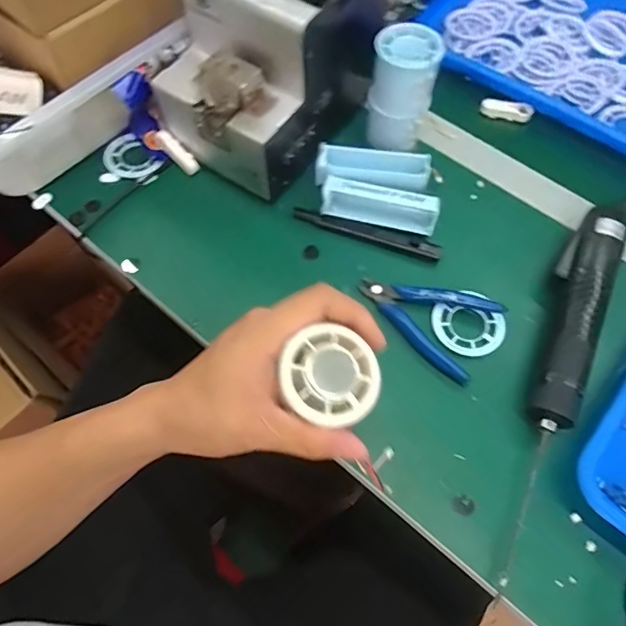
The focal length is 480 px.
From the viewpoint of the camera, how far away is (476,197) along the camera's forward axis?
459 millimetres

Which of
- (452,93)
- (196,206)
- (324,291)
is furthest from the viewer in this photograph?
(452,93)

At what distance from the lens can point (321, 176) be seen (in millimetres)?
439

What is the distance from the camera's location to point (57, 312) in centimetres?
108.8

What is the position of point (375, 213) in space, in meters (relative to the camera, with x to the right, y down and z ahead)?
(0.057, -0.090, 0.432)

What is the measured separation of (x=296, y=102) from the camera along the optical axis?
39.6 cm

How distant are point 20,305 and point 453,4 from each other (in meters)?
0.99

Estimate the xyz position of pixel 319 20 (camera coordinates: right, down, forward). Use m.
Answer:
(0.005, -0.222, 0.361)

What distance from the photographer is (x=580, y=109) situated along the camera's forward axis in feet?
1.64

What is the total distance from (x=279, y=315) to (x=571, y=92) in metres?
0.45

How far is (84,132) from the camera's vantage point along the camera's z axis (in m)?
0.43

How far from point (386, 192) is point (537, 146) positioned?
8.39 inches

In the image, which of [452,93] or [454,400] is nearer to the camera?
[454,400]

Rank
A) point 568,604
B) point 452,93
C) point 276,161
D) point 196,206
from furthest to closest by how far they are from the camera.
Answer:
1. point 452,93
2. point 196,206
3. point 276,161
4. point 568,604

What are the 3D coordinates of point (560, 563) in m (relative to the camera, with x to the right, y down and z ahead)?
(0.169, 0.171, 0.325)

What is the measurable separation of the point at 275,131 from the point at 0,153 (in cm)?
21.6

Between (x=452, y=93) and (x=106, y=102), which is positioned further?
(x=452, y=93)

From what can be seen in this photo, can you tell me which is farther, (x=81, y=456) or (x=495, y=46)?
(x=495, y=46)

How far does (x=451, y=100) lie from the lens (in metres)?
0.53

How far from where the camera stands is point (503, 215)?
1.505 ft

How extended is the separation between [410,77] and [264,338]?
27.4cm

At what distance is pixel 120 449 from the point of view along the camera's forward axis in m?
0.30

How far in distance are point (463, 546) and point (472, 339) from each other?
0.16 metres
